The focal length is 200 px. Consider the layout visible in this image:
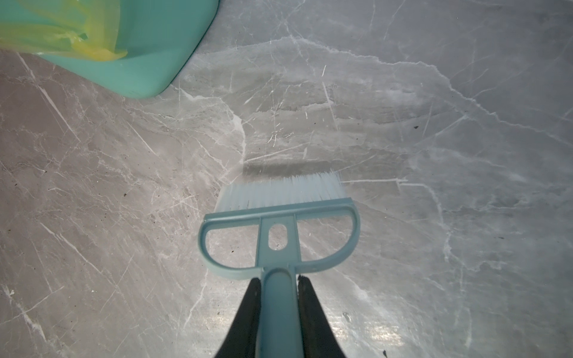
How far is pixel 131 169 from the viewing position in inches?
9.77

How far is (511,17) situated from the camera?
177 mm

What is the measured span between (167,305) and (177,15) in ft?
0.927

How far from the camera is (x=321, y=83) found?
208 millimetres

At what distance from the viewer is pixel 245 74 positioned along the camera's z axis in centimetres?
23.0

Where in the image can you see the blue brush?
(279, 223)

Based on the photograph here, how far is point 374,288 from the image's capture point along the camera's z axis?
17.4 cm

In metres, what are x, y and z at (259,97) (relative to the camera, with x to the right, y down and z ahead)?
(-0.022, -0.078, 0.222)

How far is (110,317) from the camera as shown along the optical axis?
22.8 centimetres

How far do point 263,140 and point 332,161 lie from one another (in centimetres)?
7.4

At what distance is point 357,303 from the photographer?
17.5 cm

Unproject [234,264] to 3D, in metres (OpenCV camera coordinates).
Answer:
(-0.045, 0.087, 0.204)

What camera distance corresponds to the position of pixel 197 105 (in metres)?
0.239

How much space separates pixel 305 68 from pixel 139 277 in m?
0.283

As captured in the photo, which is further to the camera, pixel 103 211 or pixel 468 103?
pixel 103 211

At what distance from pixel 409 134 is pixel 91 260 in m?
0.376

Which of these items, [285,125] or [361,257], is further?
[285,125]

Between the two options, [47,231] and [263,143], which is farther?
[47,231]
